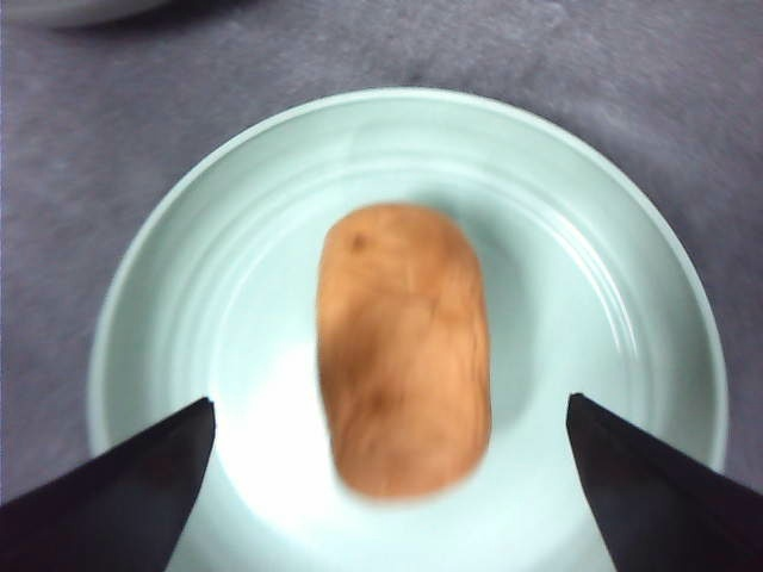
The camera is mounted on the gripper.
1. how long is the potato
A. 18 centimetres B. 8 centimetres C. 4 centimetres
B
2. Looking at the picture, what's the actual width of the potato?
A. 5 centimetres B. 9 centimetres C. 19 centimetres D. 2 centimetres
A
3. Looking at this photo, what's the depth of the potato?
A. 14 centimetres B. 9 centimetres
A
